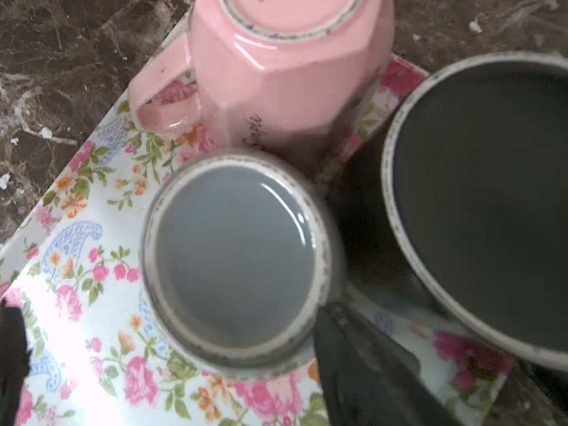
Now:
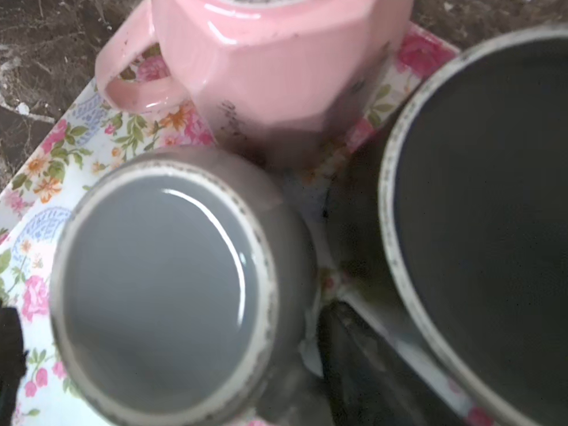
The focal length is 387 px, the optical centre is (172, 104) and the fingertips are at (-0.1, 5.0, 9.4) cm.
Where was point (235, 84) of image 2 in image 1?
[266, 101]
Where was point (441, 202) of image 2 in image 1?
[426, 183]
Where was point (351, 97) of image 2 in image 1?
[349, 111]
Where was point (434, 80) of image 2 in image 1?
[415, 94]
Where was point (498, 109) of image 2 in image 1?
[461, 115]
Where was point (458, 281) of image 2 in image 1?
[443, 239]
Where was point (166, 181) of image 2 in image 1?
[231, 169]
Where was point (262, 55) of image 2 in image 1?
[288, 78]
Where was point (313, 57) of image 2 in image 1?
[326, 79]
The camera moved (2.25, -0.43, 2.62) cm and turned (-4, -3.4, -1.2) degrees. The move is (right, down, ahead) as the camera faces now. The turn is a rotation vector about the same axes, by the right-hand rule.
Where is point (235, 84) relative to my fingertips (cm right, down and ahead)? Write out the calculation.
In image 1: (266, 101)
Lens distortion: small
With the camera's turn undone = (266, 101) rotated by (4, 3.4, 1.2) degrees = (291, 76)
Disparity in x = 291 - 235 = 56 px
Pixels from centre = 291 - 172 = 119 px
Depth = (focal length * move right - pixels from centre * move ahead) / disparity = (387 * 2.25 - 119 * 2.62) / 56 = (870.75 - 311.78) / 56 = 558.97 / 56 = 10.0 cm
Right of the camera = (x - centre x) * depth / focal length = (235 - 172) * 10.0 / 387 = 1.6 cm
Down from the camera = (y - centre y) * depth / focal length = (84 - 104) * 10.0 / 387 = -0.5 cm
Offset = (right, down, depth) - fingertips = (1.6, -0.5, 10.0) - (-0.1, 5.0, 9.4) = (1.7, -5.5, 0.6) cm
Between the fingers? no
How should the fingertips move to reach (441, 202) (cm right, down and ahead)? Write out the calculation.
In image 1: (426, 183)
Lens distortion: small
With the camera's turn undone = (426, 183) rotated by (4, 3.4, 1.2) degrees = (455, 164)
Disparity in y = 164 - 202 = -38 px
Pixels from centre = 164 - 104 = 60 px
Depth = (focal length * move down - pixels from centre * move ahead) / disparity = (387 * (-0.43) - 60 * 2.62) / (-38) = (-166.41 - 157.2) / (-38) = -323.61 / (-38) = 8.5 cm
Right of the camera ~ 5.9 cm
Down from the camera ~ 2.0 cm
Offset = (right, down, depth) - fingertips = (5.9, 2.0, 8.5) - (-0.1, 5.0, 9.4) = (6.0, -3.0, -0.9) cm
Between the fingers? no
